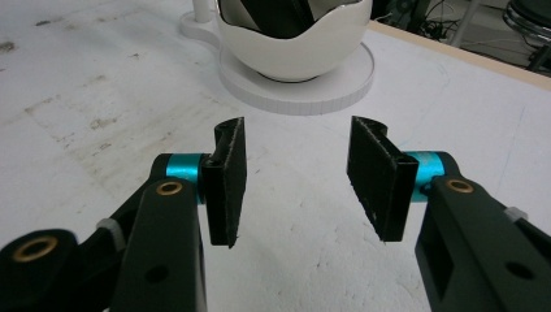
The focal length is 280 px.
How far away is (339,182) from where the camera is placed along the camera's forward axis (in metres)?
0.21

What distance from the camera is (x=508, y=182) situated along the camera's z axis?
211 mm

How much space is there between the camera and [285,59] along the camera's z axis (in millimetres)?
227

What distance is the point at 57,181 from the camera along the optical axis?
20.5 centimetres

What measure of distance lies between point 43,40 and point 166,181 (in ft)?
1.30

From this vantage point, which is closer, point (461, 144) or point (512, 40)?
point (461, 144)

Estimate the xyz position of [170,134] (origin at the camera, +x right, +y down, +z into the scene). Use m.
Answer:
(-0.088, -0.018, 0.239)

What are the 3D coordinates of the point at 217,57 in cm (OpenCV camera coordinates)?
(-6.6, -11.2, 32.3)

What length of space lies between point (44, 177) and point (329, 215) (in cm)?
20.9

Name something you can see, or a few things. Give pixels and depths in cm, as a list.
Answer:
- scuffed white mat (78, 98): 27.0 cm

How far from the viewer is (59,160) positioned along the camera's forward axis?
21.8 centimetres

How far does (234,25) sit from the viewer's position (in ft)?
0.79

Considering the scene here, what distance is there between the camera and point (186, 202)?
69 millimetres

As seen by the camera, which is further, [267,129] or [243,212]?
[267,129]

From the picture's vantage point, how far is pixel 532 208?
196 mm

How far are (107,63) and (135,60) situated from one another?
0.03 m

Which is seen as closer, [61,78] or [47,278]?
[47,278]

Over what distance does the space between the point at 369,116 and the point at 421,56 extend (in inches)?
5.54
